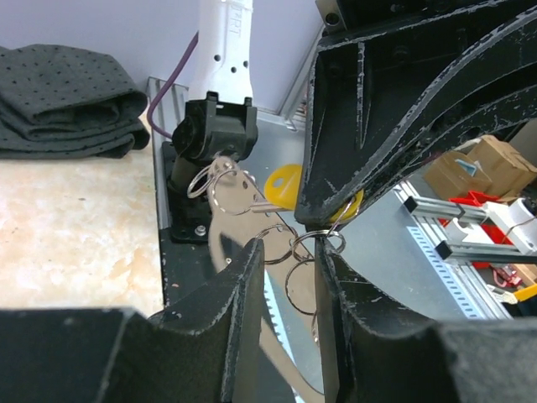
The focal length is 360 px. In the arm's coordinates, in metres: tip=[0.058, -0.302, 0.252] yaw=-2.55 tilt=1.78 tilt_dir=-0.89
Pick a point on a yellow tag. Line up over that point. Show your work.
Yellow tag: at (284, 185)
Going straight down, the gripper lands at: (289, 248)
Gap right in the image ≈ -0.008 m
Gap up in the image ≈ 0.024 m
Image right, in the arm's axes = (cos(yaw), sin(yaw)) = (cos(-2.55), sin(-2.55)) = (-0.830, -0.558)
Image up, in the arm's axes = (-sin(yaw), cos(yaw)) = (0.558, -0.830)
Move = gap right × image right + gap up × image up = -0.008 × (-0.830, -0.558) + 0.024 × (0.558, -0.830) = (0.020, -0.015) m
Target = tip + move = (0.058, -0.302) + (0.020, -0.015) = (0.078, -0.317) m
Distance to move = √(0.020² + (-0.015)²) = 0.025 m
Lined up to begin with (within 0.02 m)? 0.025 ≥ 0.02, so no
